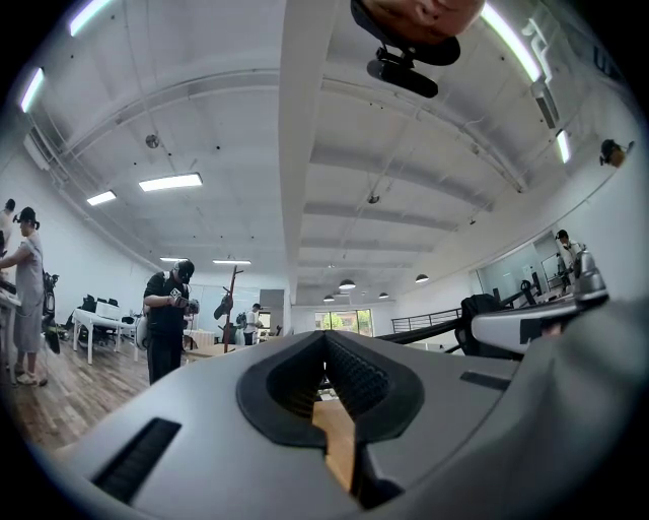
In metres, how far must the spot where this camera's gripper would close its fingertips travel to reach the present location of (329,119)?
2.454

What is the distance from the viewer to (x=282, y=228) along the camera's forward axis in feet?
12.966

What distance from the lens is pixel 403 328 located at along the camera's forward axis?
6.327 metres

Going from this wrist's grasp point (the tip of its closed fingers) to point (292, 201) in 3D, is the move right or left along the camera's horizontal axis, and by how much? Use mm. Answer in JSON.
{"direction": "left", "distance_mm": 277}

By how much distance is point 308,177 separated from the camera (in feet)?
8.641

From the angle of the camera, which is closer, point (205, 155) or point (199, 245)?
point (205, 155)

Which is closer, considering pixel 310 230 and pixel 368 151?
pixel 368 151

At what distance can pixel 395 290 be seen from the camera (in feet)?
22.631

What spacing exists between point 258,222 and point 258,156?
183.1cm

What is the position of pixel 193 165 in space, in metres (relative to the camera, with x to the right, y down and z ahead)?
(-2.204, -1.570, 1.885)

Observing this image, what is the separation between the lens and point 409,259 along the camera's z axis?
6.213 meters

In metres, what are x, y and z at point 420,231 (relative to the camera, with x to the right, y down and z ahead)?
(3.165, -0.865, 4.463)

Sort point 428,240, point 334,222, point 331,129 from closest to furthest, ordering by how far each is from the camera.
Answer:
1. point 331,129
2. point 334,222
3. point 428,240

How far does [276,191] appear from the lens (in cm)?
281.0

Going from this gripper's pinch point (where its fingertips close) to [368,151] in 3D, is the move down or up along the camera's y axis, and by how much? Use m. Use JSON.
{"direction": "up", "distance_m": 1.755}

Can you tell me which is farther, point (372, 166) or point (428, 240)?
point (428, 240)

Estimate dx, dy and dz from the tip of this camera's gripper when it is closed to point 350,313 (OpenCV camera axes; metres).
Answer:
(1.156, 2.343, 6.175)

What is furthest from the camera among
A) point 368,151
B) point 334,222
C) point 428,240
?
point 428,240

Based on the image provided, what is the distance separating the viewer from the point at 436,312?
5108 millimetres

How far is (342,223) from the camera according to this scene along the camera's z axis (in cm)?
400.8

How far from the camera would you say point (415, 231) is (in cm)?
444.4

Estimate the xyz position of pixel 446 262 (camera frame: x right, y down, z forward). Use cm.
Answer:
(475.6, 19.3, 495.8)

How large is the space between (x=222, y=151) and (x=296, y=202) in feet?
6.181

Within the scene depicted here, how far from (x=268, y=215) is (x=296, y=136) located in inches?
115.74

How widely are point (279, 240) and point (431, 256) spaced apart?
5959 mm

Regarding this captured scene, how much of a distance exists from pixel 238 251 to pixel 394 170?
16.500ft

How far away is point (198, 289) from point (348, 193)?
18.114 ft
